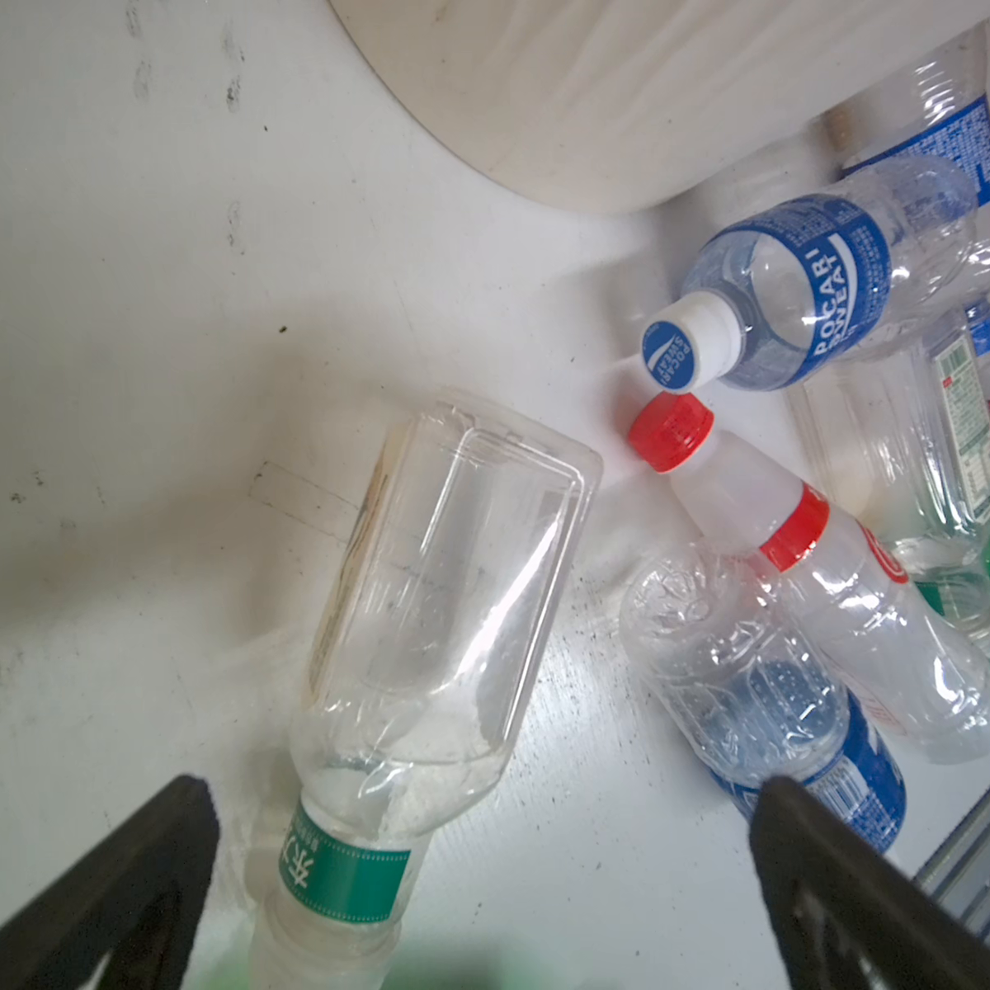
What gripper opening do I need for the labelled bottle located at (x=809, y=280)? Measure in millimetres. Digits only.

55

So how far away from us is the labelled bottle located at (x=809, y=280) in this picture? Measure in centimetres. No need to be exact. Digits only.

19

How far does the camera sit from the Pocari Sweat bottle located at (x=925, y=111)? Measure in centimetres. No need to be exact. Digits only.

25

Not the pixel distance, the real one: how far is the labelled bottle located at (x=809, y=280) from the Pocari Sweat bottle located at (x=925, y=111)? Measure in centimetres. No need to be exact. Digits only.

14

